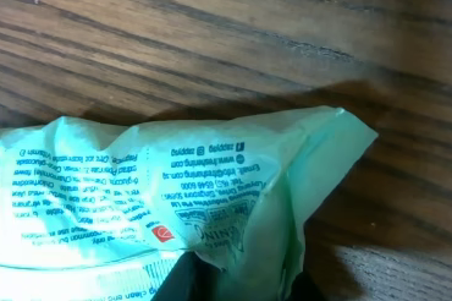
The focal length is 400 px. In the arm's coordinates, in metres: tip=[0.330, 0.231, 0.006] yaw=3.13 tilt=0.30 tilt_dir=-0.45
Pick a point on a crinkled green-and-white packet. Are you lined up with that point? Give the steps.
Crinkled green-and-white packet: pixel (78, 200)
Where the gripper would land: (266, 242)
Offset right in the image ≈ -0.043 m
Offset up in the image ≈ 0.016 m
Image right, in the arm's axes = (cos(yaw), sin(yaw)) = (cos(3.13), sin(3.13)) = (-1.000, 0.012)
Image up, in the arm's axes = (-sin(yaw), cos(yaw)) = (-0.012, -1.000)
Move = offset right × image right + offset up × image up = -0.043 × (-1.000, 0.012) + 0.016 × (-0.012, -1.000) = (0.043, -0.017) m
New position = tip + move = (0.330, 0.231) + (0.043, -0.017) = (0.373, 0.214) m
Distance to move = √(0.043² + (-0.017)²) = 0.046 m
Lined up (within 0.02 m)? 0.046 ≥ 0.02, so no
